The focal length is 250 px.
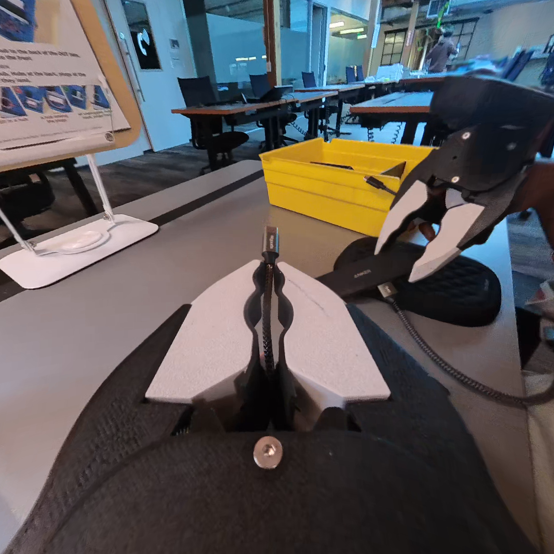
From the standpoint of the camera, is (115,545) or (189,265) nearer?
(115,545)

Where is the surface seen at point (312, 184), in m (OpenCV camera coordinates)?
(0.062, -0.164, 0.444)

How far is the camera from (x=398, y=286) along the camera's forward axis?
29.2 centimetres

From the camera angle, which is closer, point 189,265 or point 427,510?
point 427,510

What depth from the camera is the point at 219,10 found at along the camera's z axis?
14.421 feet

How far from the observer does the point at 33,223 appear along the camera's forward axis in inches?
90.74

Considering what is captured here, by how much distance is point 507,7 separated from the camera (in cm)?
464.3

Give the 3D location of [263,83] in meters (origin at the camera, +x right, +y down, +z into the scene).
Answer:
(-0.201, -2.927, 3.803)

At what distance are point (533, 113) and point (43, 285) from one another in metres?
0.572

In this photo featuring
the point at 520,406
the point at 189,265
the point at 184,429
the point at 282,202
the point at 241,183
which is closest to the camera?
the point at 184,429

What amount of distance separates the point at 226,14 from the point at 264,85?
6.704 ft

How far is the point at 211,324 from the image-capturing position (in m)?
0.085

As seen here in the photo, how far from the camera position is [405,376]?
69 millimetres

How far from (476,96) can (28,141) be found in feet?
1.626

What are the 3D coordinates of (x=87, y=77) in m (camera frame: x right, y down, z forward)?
(-0.286, -0.300, 0.373)

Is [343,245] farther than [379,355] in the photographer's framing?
Yes

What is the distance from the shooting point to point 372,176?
1.186ft

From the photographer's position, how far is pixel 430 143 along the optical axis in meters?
2.320

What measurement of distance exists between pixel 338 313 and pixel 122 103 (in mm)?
524

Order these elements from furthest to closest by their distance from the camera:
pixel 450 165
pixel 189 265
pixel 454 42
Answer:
pixel 454 42 → pixel 189 265 → pixel 450 165

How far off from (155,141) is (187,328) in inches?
221.18

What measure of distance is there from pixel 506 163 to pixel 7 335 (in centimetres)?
54.0

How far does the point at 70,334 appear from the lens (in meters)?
0.277
